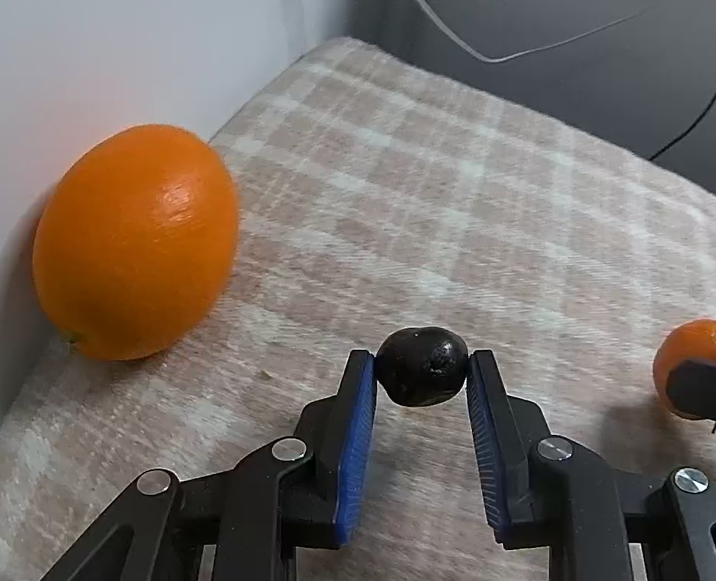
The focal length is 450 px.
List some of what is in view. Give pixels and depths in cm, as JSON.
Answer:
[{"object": "large orange", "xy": [136, 242], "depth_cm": 10.7}, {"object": "plaid cloth", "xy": [504, 216], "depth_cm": 19.5}, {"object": "small dark round fruit", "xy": [423, 365], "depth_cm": 11.1}]

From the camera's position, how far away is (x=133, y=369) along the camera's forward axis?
134 mm

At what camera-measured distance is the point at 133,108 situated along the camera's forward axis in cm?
13.8

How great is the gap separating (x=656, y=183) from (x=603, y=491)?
242mm

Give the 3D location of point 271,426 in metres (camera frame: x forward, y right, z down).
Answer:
(0.131, -0.027, 0.041)

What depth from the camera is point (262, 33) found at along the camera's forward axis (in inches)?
7.81

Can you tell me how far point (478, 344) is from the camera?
0.156m

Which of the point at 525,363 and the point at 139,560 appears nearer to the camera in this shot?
the point at 139,560

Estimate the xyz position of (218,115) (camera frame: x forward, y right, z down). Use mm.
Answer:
(198, -69, -81)

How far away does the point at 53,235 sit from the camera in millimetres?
100

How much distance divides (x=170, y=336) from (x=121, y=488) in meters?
0.049

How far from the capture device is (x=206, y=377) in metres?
0.137

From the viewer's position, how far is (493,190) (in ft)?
0.669

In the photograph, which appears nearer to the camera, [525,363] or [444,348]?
[444,348]

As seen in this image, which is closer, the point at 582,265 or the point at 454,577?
the point at 454,577

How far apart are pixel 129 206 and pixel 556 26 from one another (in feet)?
1.234

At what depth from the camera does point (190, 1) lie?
13.6 centimetres

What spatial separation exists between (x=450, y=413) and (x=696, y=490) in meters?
0.088
